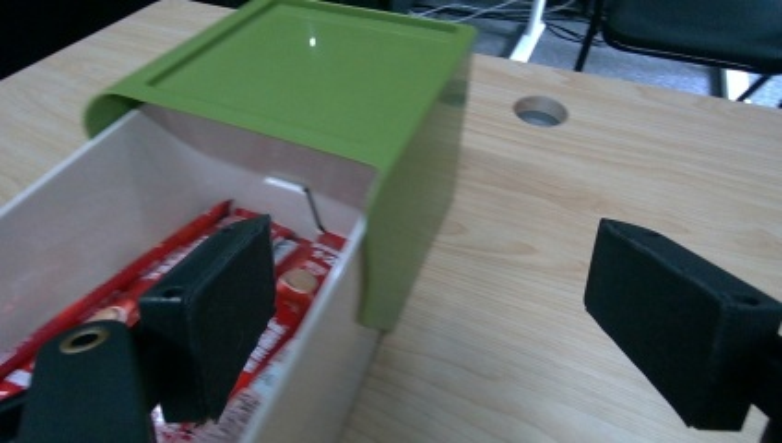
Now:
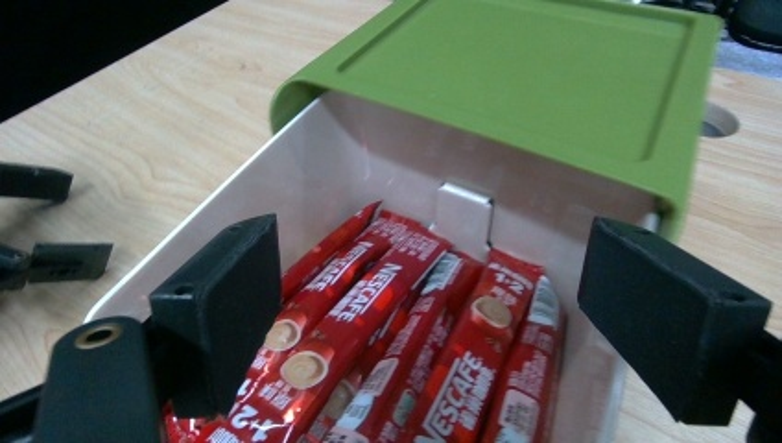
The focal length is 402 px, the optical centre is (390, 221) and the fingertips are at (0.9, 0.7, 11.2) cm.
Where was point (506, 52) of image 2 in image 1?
[305, 62]
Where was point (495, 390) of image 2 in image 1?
[282, 341]
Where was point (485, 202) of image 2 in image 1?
[303, 190]
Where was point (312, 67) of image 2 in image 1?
[124, 81]
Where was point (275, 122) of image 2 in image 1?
[92, 132]
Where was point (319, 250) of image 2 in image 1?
[162, 245]
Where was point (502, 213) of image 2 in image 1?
[321, 199]
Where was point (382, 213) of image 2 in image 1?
[236, 210]
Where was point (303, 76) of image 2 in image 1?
[113, 90]
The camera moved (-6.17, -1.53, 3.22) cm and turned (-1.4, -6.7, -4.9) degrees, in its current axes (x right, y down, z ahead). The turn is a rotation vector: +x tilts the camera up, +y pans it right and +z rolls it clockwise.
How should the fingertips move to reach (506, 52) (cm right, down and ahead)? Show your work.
In image 1: (305, 62)
Lens distortion: small
With the camera's turn undone = (305, 62) rotated by (1.4, 6.7, 4.9) degrees = (367, 48)
Disparity in x = 367 − 506 = -139 px
Pixels from centre = 367 − 390 = -23 px
Depth = (focal length × move right − pixels from centre × move ahead) ÷ disparity = (402 × (-6.17) − (-23) × 3.22) ÷ (-139) = (-2480.34 − (-74.06)) ÷ (-139) = -2406.28 ÷ (-139) = 17.3 cm
Right of the camera = (x − centre x) × depth ÷ focal length = (506 − 390) × 17.3 ÷ 402 = 5.0 cm
Down from the camera = (y − centre y) × depth ÷ focal length = (52 − 221) × 17.3 ÷ 402 = -7.3 cm
Offset = (right, down, depth) − fingertips = (5.0, -7.3, 17.3) − (0.9, 0.7, 11.2) = (4.1, -8.0, 6.1) cm
Between the fingers? no
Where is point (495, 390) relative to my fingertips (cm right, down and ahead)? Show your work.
In image 1: (282, 341)
Lens distortion: small
With the camera's turn undone = (282, 341) rotated by (1.4, 6.7, 4.9) degrees = (323, 320)
Disparity in x = 323 − 495 = -172 px
Pixels from centre = 323 − 390 = -67 px
Depth = (focal length × move right − pixels from centre × move ahead) ÷ disparity = (402 × (-6.17) − (-67) × 3.22) ÷ (-172) = (-2480.34 − (-215.74)) ÷ (-172) = -2264.6 ÷ (-172) = 13.2 cm
Right of the camera = (x − centre x) × depth ÷ focal length = (495 − 390) × 13.2 ÷ 402 = 3.4 cm
Down from the camera = (y − centre y) × depth ÷ focal length = (390 − 221) × 13.2 ÷ 402 = 5.5 cm
Offset = (right, down, depth) − fingertips = (3.4, 5.5, 13.2) − (0.9, 0.7, 11.2) = (2.5, 4.8, 2.0) cm
Between the fingers? no
